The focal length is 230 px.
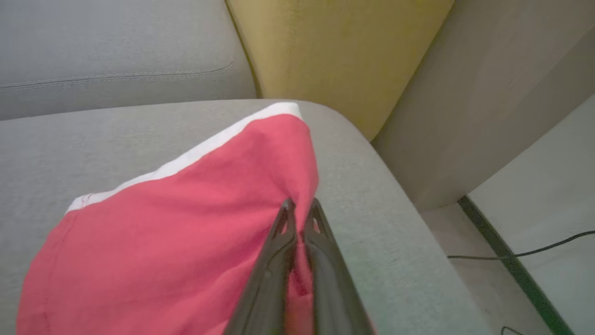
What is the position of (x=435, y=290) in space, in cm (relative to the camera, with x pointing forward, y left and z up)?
(19.2, -11.8, -8.9)

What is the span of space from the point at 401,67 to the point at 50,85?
22.36 inches

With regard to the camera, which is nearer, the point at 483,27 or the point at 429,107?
the point at 483,27

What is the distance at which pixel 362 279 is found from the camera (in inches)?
7.17

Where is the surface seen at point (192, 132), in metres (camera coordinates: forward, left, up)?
(0.247, 0.114, 0.058)

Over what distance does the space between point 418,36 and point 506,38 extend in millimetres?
126

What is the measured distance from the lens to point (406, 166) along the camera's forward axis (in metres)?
0.570

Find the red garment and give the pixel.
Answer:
(162, 232)

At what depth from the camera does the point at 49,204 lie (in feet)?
0.555

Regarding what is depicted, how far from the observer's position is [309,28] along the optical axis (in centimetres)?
33.5

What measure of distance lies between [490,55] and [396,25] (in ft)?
0.501

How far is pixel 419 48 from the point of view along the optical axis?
15.80 inches

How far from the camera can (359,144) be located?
302 millimetres

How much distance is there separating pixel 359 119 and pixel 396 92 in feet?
0.297

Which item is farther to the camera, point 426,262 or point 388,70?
point 388,70

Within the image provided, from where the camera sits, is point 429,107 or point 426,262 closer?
point 426,262

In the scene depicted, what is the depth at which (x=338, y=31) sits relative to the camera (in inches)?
13.42

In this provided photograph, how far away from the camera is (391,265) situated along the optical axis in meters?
0.196
